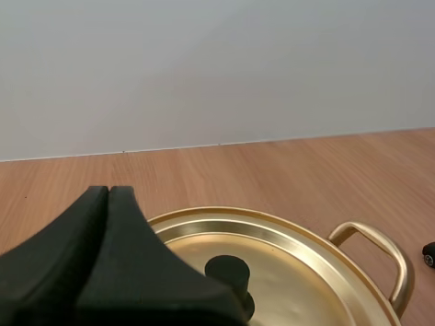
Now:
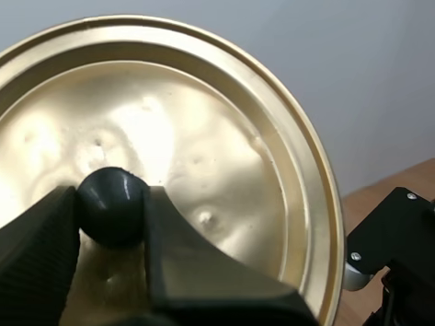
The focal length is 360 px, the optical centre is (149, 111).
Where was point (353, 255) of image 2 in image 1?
out of view
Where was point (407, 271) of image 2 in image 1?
out of view
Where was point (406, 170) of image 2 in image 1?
out of view
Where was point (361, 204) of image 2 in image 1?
out of view
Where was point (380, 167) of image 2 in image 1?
out of view
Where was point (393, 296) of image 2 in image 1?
out of view
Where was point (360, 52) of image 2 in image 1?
out of view
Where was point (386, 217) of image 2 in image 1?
out of view
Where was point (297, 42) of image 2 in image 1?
out of view
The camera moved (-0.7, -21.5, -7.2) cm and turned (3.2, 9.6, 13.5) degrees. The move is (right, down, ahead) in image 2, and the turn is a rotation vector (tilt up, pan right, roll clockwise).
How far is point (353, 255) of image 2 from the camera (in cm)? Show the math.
Same point in image 1: out of view, so can't triangulate
Estimated depth ≈ 27.5 cm
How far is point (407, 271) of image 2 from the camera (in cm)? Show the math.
Same point in image 1: out of view, so can't triangulate
Estimated depth ≈ 26.5 cm
